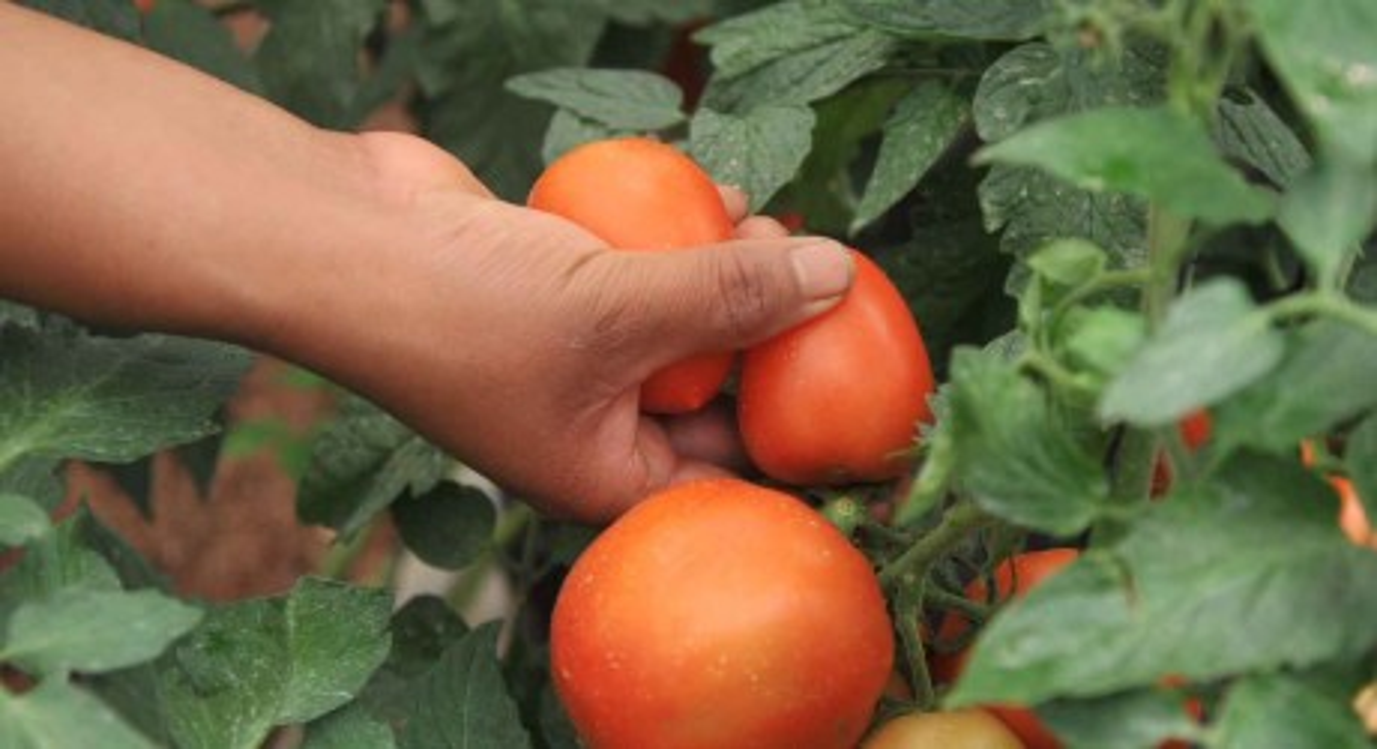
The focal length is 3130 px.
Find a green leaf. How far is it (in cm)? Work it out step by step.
Position in the image: (1139, 163)
Endpoints: (980, 151), (1270, 196)
Apparent span = √((1270 − 980)² + (196 − 151)²) = 293 px
True span ≈ 7.0 cm
Distance = focal length × true span / apparent span = 3130 × 7.0 / 293 = 74.8 cm
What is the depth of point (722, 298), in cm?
95.1
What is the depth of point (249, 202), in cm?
94.6
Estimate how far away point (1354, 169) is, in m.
0.74
